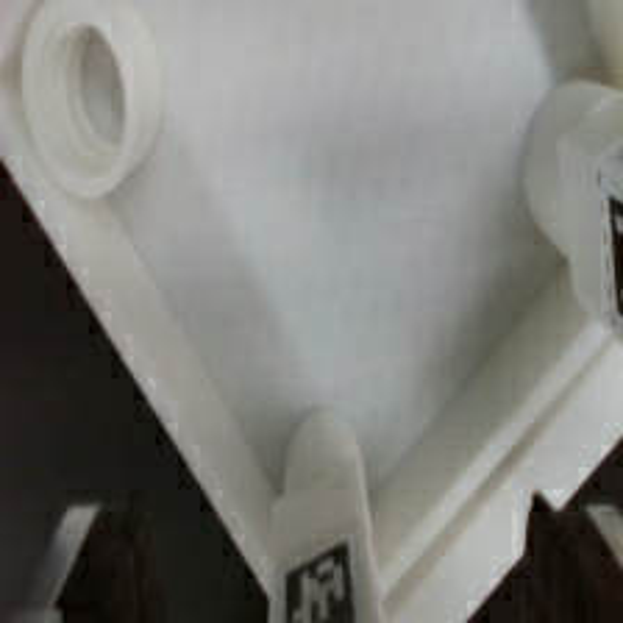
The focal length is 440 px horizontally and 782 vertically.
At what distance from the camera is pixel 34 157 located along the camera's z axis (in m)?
0.14

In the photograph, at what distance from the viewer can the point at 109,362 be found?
0.573ft

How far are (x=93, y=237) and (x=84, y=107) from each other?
0.03m

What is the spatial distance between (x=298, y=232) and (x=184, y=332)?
1.98 inches

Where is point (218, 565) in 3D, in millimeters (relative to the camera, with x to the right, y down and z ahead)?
(-43, 64, 194)

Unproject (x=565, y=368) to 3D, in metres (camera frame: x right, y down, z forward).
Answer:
(0.084, 0.012, 0.149)

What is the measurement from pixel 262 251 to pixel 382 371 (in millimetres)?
55

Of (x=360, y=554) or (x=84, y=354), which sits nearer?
(x=360, y=554)

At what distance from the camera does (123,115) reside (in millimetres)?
153

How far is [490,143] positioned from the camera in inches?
6.29

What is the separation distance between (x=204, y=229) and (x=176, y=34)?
3.9cm

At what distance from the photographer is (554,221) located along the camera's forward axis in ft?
0.48

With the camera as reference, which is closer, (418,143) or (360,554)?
(360,554)

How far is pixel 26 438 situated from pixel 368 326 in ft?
0.47

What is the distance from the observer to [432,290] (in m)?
0.17

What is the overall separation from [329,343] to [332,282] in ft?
0.05

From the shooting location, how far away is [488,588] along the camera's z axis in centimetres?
16.4

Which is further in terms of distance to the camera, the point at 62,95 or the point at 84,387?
the point at 84,387

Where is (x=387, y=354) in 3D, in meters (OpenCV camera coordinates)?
(0.029, 0.011, 0.176)

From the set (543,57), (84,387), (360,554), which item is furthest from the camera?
(84,387)

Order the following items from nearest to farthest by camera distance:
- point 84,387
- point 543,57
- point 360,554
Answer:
point 360,554
point 543,57
point 84,387

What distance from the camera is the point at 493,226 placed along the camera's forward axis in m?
0.17

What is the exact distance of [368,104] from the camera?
156mm
